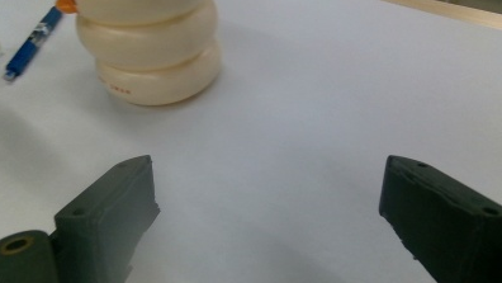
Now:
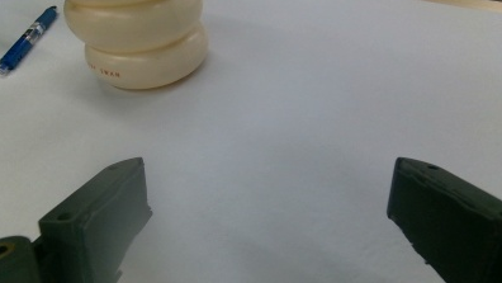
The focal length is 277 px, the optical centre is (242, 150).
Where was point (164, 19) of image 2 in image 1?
[179, 39]
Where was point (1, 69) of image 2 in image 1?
[8, 75]
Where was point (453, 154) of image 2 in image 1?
hidden
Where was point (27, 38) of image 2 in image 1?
[32, 41]
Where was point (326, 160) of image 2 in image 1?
[340, 193]
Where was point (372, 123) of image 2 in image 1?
[386, 154]
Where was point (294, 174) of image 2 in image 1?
[308, 207]
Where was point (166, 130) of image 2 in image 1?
[178, 152]
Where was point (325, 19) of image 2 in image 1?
[338, 33]
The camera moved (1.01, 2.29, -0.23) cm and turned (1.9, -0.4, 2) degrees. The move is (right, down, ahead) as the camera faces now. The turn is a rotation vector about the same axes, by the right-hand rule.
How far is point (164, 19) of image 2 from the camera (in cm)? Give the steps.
Match in image 1: (179, 39)
Lens distortion: small
With the camera's turn undone = (179, 39) rotated by (-1.9, 0.4, -2) degrees = (178, 52)
Parallax in y = 52 - 19 = 33 px
Pixels from centre = 52 - 150 = -98 px
Depth = (focal length · move down - pixels from centre · move ahead) / parallax = (277 · 2.29 - (-98) · (-0.23)) / 33 = (634.33 - 22.54) / 33 = 611.79 / 33 = 18.5 cm
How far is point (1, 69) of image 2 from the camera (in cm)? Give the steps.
Match in image 1: (8, 75)
Lens distortion: small
With the camera's turn undone = (8, 75) rotated by (-1.9, 0.4, -2) degrees = (11, 93)
Parallax in y = 93 - 69 = 24 px
Pixels from centre = 93 - 150 = -57 px
Depth = (focal length · move down - pixels from centre · move ahead) / parallax = (277 · 2.29 - (-57) · (-0.23)) / 24 = (634.33 - 13.11) / 24 = 621.22 / 24 = 25.9 cm
